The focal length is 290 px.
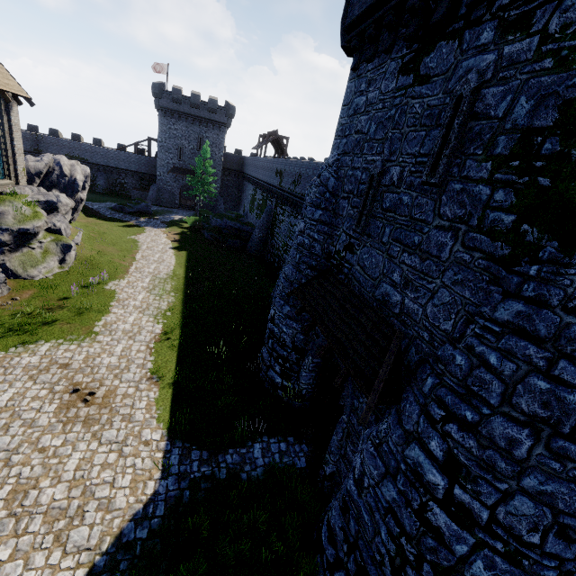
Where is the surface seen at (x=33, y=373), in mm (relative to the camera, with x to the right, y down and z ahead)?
(-9601, 3246, 10875)

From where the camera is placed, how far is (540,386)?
404cm

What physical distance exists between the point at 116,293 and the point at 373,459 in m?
17.1

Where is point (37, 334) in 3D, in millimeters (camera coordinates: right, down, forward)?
(-11185, 2068, 12852)

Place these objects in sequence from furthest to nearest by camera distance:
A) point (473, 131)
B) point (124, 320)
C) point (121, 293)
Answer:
point (121, 293)
point (124, 320)
point (473, 131)

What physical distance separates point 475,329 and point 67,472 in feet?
35.7

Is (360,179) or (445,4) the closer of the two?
(445,4)

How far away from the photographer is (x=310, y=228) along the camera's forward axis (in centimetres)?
1145

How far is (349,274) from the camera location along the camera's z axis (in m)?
9.37

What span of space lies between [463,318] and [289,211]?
71.5ft

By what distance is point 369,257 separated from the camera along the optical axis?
27.6 feet

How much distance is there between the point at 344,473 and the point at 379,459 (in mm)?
3105

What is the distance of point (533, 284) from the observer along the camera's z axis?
169 inches

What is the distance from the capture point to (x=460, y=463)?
15.8ft

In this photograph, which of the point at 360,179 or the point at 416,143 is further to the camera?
the point at 360,179

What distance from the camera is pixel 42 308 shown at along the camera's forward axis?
564 inches

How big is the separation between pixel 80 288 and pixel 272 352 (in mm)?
12782

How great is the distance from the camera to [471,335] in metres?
5.16

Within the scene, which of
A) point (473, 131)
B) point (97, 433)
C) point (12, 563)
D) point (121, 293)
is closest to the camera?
point (473, 131)

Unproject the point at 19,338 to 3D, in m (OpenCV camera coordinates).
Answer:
(-11.57, 2.19, 12.41)

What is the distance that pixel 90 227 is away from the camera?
2625 cm

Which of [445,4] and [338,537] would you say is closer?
[445,4]

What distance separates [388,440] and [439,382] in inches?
72.3
